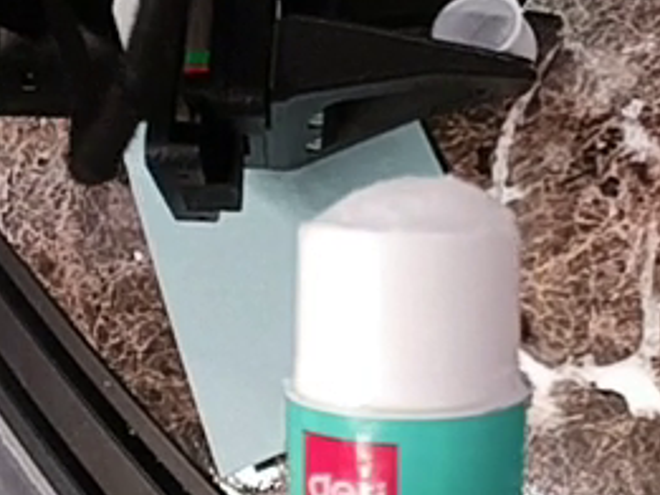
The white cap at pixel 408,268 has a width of 0.8 inches.
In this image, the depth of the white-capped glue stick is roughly 2.8 inches.
